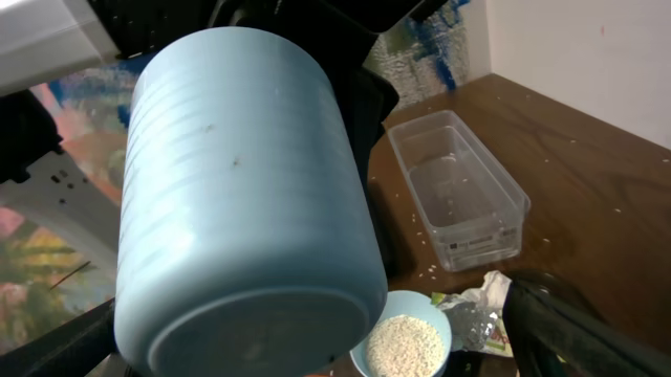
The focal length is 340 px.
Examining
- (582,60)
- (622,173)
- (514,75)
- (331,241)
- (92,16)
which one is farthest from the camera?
(514,75)

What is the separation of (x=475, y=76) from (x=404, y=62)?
219mm

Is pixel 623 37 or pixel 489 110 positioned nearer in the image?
pixel 623 37

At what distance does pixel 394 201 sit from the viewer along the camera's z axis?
0.658 m

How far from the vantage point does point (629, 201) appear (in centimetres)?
48.4

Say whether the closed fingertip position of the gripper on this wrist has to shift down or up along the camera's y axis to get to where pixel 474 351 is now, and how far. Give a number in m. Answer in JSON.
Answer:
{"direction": "down", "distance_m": 0.157}

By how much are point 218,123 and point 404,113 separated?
92.4cm

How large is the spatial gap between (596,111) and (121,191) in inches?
46.33

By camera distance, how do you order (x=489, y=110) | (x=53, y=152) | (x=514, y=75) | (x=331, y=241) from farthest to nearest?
(x=514, y=75), (x=489, y=110), (x=53, y=152), (x=331, y=241)

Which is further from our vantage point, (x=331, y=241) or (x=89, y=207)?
(x=89, y=207)

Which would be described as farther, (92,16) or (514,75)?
(514,75)

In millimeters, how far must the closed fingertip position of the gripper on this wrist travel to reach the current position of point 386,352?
368

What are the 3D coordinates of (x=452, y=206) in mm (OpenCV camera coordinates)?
(209, 35, 593)

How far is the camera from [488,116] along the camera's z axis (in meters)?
0.784

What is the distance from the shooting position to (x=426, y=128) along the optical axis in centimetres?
68.1

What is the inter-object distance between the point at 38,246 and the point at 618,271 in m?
1.394

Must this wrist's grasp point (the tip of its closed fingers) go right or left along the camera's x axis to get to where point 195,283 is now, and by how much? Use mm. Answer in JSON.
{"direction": "left", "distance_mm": 23}

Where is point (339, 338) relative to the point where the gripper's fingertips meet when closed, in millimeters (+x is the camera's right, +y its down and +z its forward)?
(2, 0, -18)

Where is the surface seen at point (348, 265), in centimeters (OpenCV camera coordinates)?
(0.3, 1.5, 6.7)

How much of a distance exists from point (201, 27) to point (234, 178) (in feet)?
0.573

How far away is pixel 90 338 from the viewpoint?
0.068 m

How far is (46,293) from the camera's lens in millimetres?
1128

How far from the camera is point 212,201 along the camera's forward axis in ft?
0.211

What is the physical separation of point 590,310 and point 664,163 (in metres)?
0.300

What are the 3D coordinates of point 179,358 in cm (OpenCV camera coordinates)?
(-3.0, 3.4, 6.7)

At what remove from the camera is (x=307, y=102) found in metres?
0.091

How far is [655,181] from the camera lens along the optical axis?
0.496 meters
